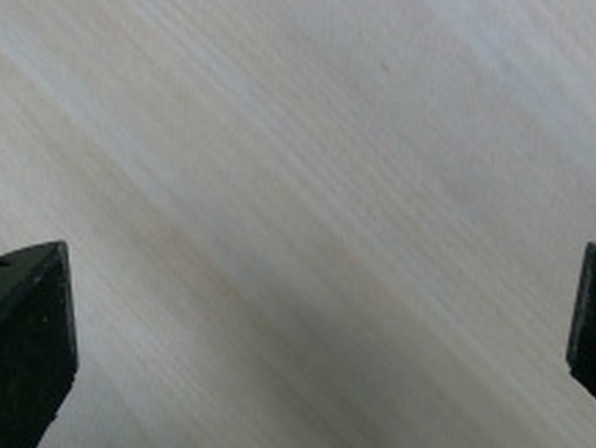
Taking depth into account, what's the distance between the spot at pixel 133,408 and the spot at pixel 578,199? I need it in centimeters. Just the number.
12.3
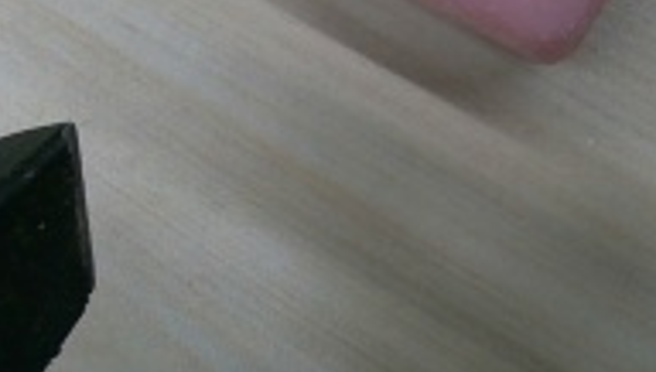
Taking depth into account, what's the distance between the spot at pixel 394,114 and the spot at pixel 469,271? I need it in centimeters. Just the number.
3.0
